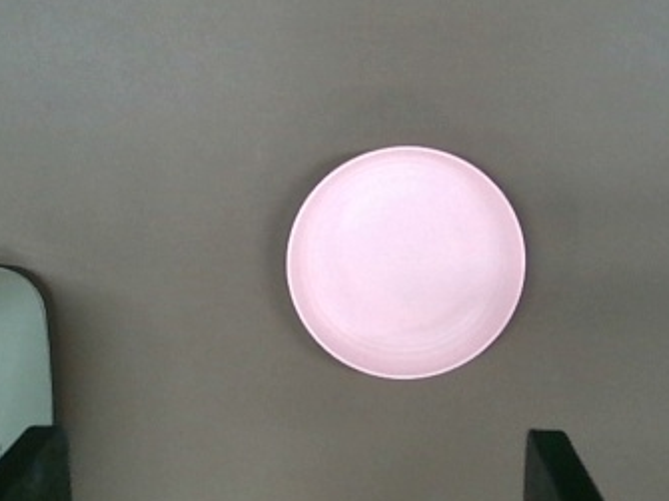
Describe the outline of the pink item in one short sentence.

It is round.

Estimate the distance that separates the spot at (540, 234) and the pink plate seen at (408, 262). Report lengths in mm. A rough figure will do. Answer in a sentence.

The direct distance between the spot at (540, 234) and the pink plate seen at (408, 262) works out to 118 millimeters.

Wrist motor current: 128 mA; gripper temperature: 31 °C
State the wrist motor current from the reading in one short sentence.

The wrist motor current is 128 mA.

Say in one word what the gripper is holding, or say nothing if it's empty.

Nothing

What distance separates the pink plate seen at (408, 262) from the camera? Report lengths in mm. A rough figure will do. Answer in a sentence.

The z-distance from the camera to the pink plate seen at (408, 262) is 672 millimeters.

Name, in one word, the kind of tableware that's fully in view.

Plate

